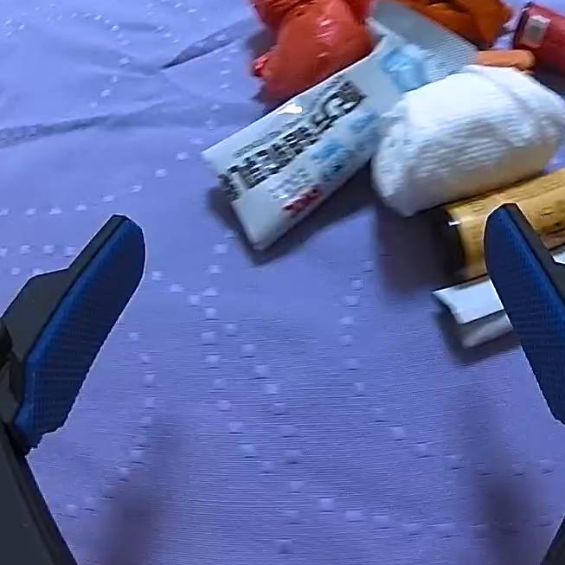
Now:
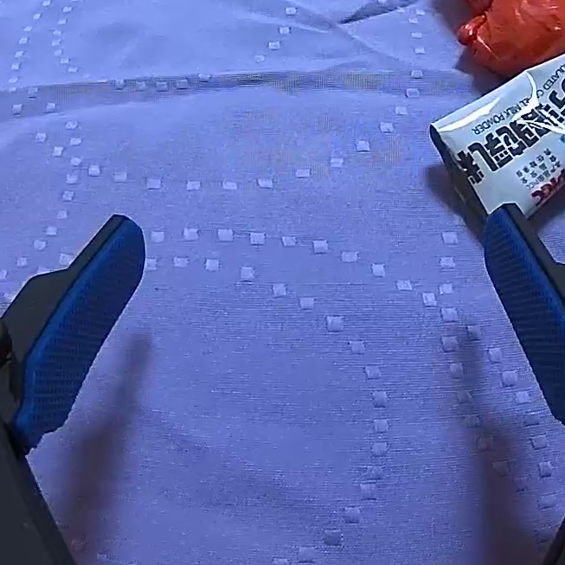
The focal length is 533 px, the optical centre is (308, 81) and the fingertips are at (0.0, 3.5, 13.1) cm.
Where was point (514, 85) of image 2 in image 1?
[281, 110]
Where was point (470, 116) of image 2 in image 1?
[236, 142]
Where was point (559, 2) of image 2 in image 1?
[329, 29]
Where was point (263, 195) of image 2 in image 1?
[78, 218]
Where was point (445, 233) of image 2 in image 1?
[217, 244]
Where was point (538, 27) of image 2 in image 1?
[307, 55]
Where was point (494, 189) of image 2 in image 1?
[250, 206]
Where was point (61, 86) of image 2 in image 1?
out of view
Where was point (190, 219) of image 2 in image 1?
[26, 238]
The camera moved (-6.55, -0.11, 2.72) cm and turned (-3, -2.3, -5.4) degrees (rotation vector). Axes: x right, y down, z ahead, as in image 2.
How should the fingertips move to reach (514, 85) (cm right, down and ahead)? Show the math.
Same point in image 1: (281, 110)
Lens distortion: small
Without the rotation = (281, 110) rotated by (3, 2.3, 5.4) degrees = (301, 80)
Parallax in x = 301 - 514 = -213 px
Pixels from centre = 301 - 308 = -7 px
Depth = (focal length * move right - pixels from centre * move ahead) / parallax = (533 * (-6.55) - (-7) * 2.72) / (-213) = (-3491.15 - (-19.04)) / (-213) = -3472.11 / (-213) = 16.3 cm
Right of the camera ≈ 6.6 cm
Down from the camera ≈ 0.1 cm
From the fingertips = (right, down, depth) - fingertips = (6.6, 0.1, 16.3) - (0.0, 3.5, 13.1) = (6.6, -3.4, 3.2) cm
Would the fingertips close on that exact spot? no
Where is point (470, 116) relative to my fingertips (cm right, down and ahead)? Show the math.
Same point in image 1: (236, 142)
Lens distortion: small
Without the rotation = (236, 142) rotated by (3, 2.3, 5.4) degrees = (254, 108)
Parallax in x = 254 - 470 = -216 px
Pixels from centre = 254 - 308 = -54 px
Depth = (focal length * move right - pixels from centre * move ahead) / parallax = (533 * (-6.55) - (-54) * 2.72) / (-216) = (-3491.15 - (-146.88)) / (-216) = -3344.27 / (-216) = 15.5 cm
Right of the camera ≈ 4.9 cm
Down from the camera ≈ 1.0 cm
From the fingertips = (right, down, depth) - fingertips = (4.9, 1.0, 15.5) - (0.0, 3.5, 13.1) = (4.9, -2.5, 2.4) cm
Would the fingertips close on that exact spot? no
